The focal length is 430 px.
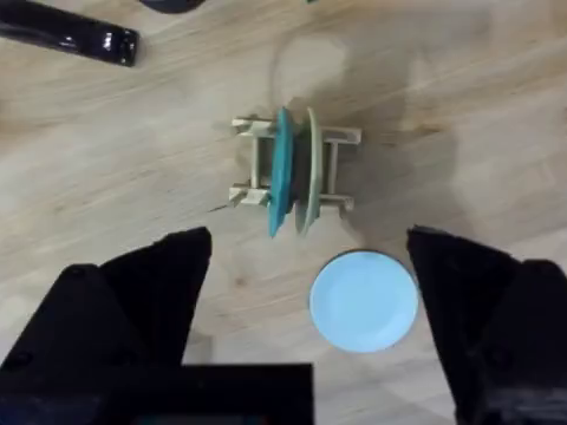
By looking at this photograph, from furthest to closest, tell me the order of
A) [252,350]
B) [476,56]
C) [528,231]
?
[252,350] → [528,231] → [476,56]

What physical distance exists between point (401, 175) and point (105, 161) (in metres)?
0.31

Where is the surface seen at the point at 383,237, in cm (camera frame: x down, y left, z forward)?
(2.7, -10.5, 45.0)

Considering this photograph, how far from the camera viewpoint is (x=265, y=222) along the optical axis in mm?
457

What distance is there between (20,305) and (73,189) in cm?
15.3

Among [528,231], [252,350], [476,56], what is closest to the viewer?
[476,56]

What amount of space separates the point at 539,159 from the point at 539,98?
60 millimetres

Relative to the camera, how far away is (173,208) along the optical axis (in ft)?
1.52

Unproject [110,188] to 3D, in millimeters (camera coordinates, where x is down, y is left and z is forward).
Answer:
(-26, 182, 465)

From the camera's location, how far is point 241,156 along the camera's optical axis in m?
0.45

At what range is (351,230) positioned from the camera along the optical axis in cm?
45.1

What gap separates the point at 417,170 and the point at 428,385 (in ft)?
0.80

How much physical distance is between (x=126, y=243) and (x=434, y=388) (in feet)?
1.23

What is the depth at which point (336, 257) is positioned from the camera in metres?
0.46

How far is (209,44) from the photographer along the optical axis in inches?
16.71

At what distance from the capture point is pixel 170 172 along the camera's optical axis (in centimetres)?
45.5

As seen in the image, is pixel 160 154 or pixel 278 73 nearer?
pixel 278 73

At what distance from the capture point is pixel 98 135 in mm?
454

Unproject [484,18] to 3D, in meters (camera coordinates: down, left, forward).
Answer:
(-0.184, -0.190, 0.395)

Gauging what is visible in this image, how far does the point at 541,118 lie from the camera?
0.41 m

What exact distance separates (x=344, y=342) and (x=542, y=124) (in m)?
0.30

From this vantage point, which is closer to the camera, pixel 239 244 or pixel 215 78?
pixel 215 78
